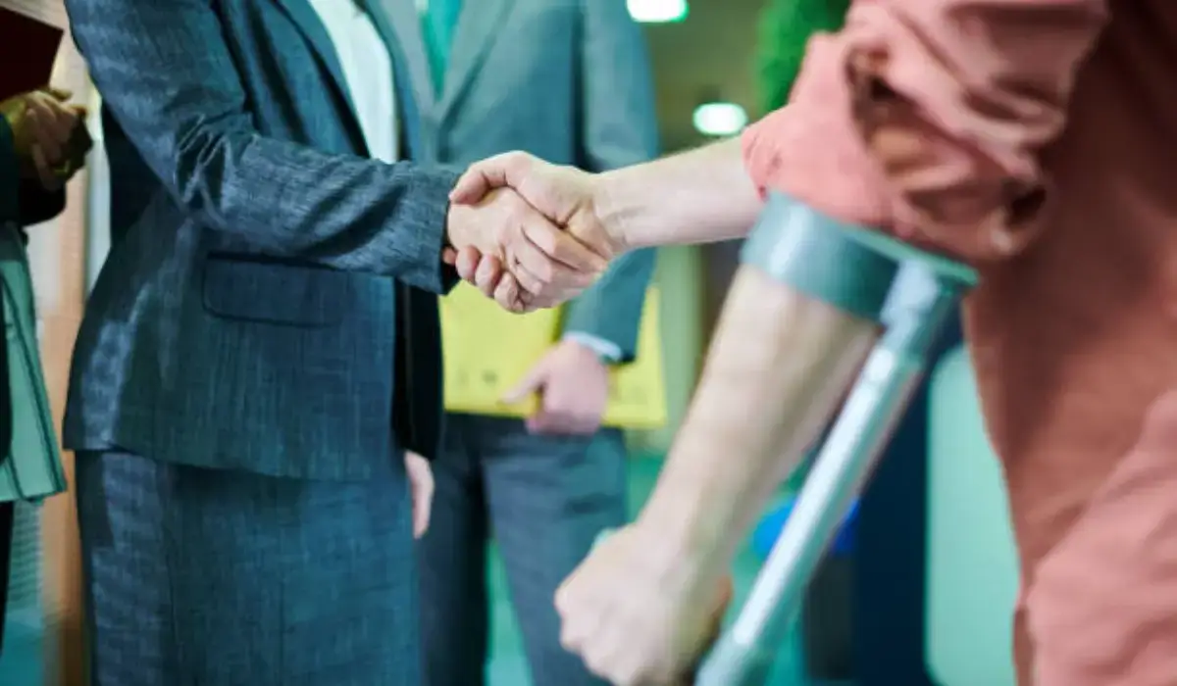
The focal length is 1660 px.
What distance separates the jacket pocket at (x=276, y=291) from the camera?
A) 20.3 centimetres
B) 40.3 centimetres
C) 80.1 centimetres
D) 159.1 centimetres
D

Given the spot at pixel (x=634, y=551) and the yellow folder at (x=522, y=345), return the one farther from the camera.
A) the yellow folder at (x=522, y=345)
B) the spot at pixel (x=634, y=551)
A

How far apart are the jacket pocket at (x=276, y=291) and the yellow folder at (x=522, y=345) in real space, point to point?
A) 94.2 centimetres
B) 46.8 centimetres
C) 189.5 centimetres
B

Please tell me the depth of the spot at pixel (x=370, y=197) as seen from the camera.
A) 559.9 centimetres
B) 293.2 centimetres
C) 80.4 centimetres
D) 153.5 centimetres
D

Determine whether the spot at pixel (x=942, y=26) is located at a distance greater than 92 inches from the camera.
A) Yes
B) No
B

